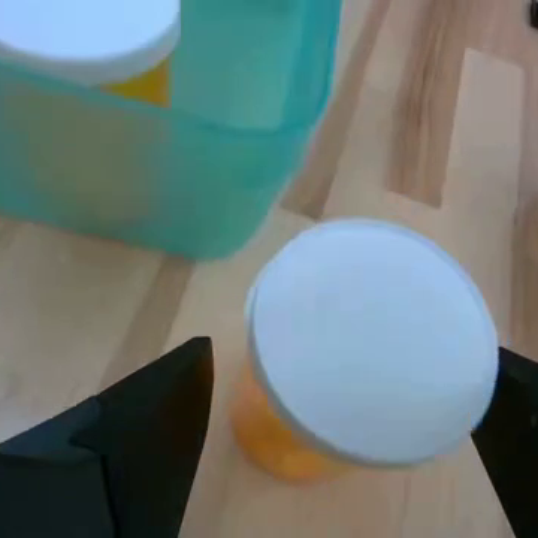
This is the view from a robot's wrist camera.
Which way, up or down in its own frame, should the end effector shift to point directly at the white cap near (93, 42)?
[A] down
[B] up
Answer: B
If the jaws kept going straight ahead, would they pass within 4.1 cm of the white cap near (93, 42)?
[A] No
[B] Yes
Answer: A
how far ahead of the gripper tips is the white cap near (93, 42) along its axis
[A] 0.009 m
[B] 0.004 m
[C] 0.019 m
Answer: C
